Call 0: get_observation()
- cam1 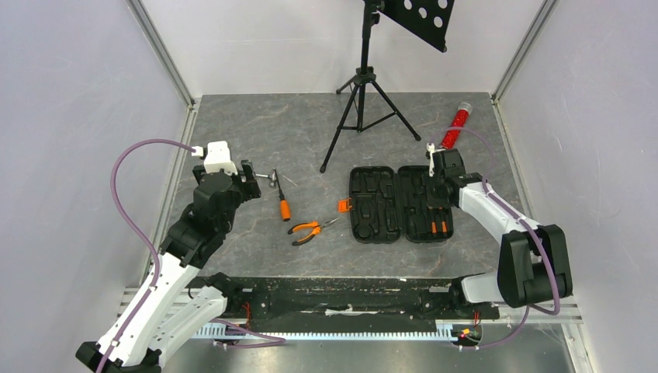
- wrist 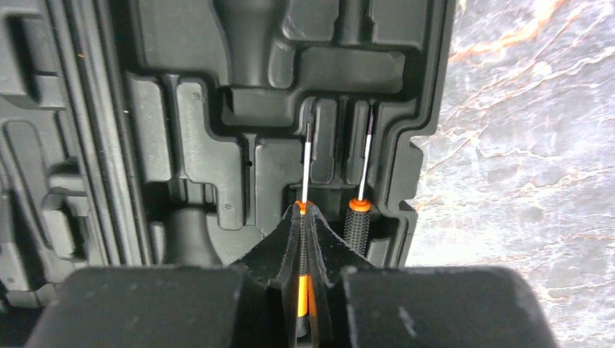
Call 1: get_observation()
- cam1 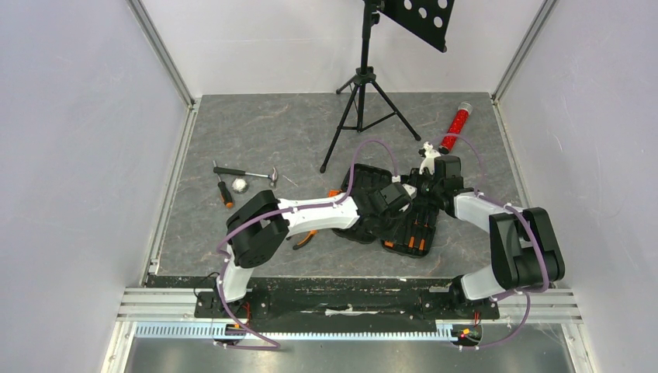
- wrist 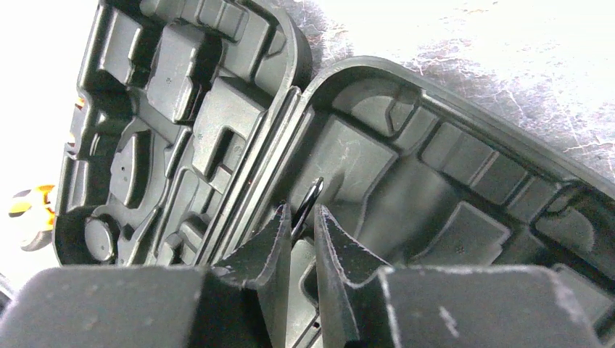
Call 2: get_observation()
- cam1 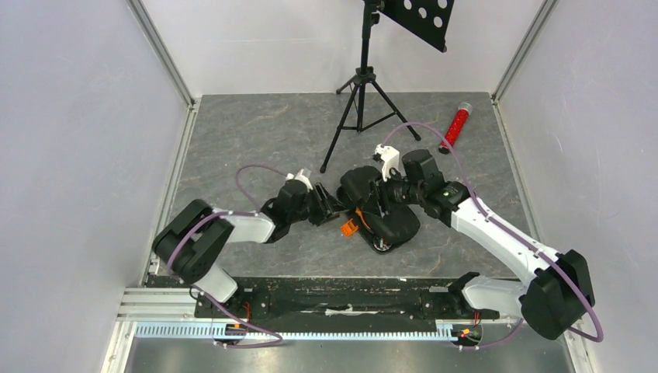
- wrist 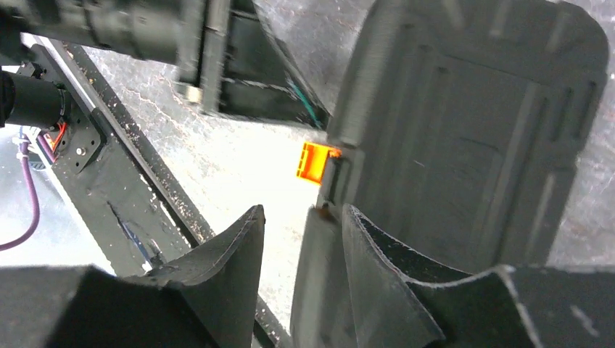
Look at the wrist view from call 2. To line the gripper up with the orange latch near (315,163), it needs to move 0.01m right.
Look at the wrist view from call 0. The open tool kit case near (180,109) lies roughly 0.07m from the fingertips.
